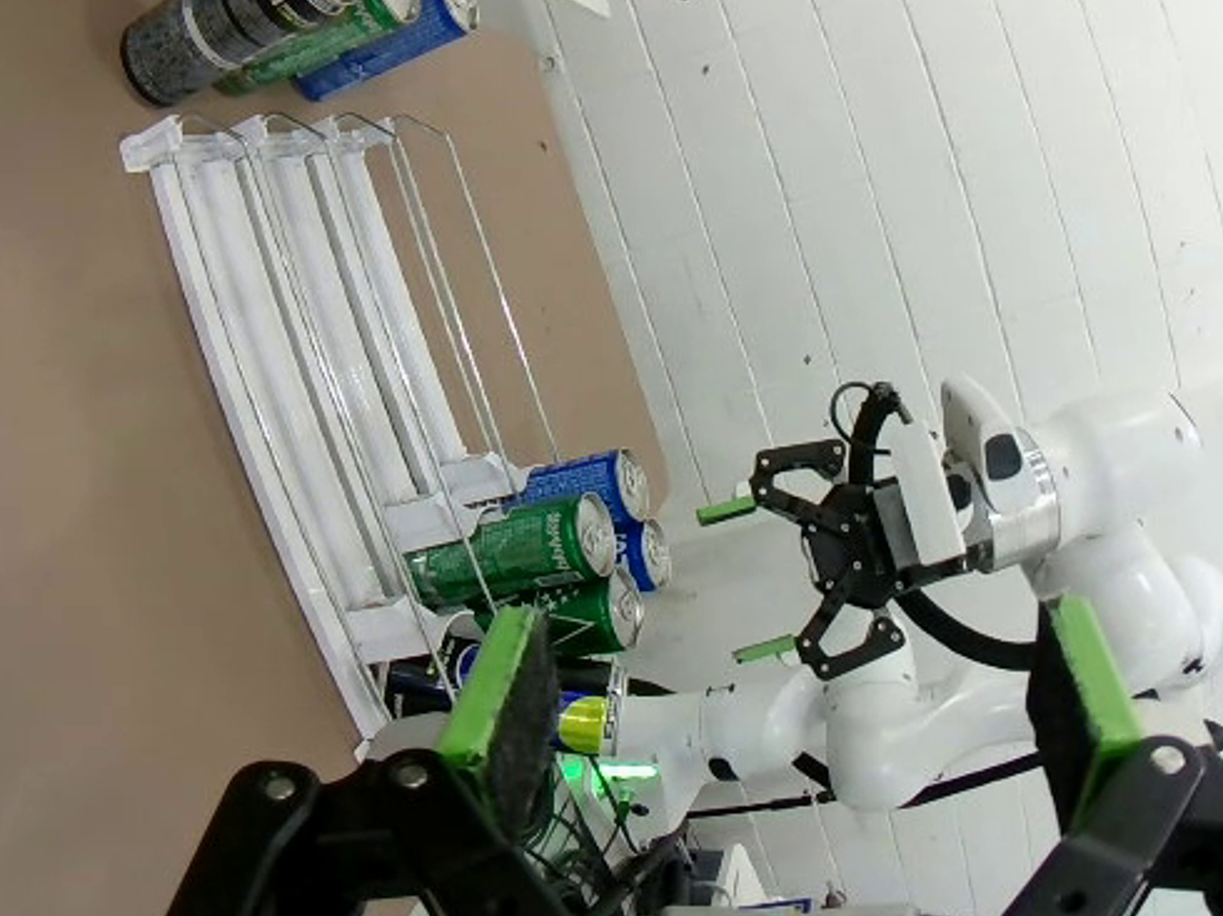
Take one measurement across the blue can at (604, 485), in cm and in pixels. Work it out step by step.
Actual size ≈ 8.5 cm
Endpoints: (529, 470), (647, 494)
Apparent size = √((647 - 529)² + (494 - 470)²) = 120 px
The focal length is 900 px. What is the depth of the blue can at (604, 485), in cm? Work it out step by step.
Depth = focal length · actual size / apparent size = 900 · 8.5 / 120 = 63.8 cm
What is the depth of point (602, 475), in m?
0.59
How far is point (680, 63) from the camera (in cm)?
191.9
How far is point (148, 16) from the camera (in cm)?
40.4
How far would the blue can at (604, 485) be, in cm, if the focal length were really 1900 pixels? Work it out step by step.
Depth = focal length · actual size / apparent size = 1900 · 8.5 / 120 = 134.6 cm
